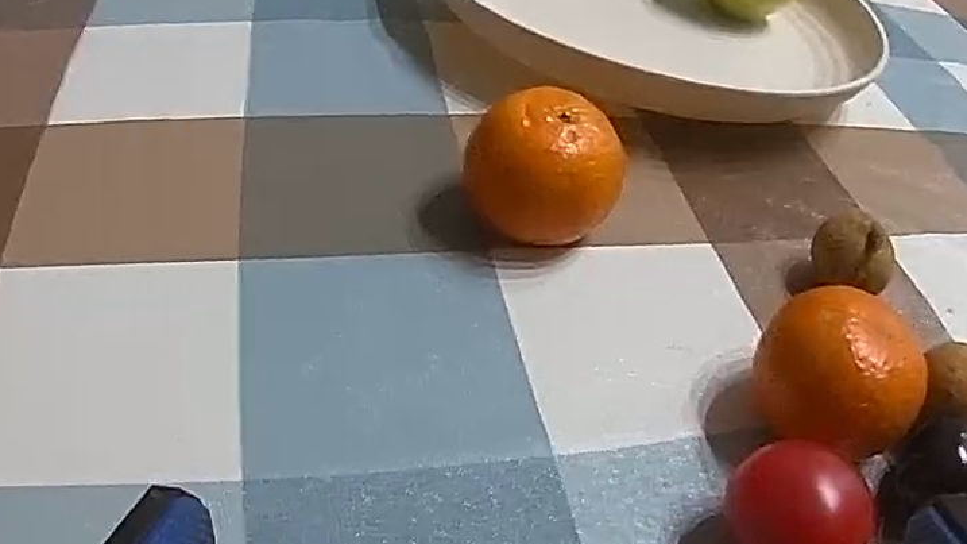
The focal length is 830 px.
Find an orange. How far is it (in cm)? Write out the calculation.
Pixel: (545, 154)
Edges: (487, 223), (600, 110)
Size in pixels = √((600 − 487)² + (223 − 110)²) = 160 px
Actual size ≈ 4.7 cm
Distance = focal length × actual size / size in pixels = 830 × 4.7 / 160 = 24.4 cm
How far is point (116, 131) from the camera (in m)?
0.257
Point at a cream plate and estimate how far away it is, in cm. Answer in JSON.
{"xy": [634, 33], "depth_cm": 37.6}
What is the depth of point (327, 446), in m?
0.188
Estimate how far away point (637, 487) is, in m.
0.197
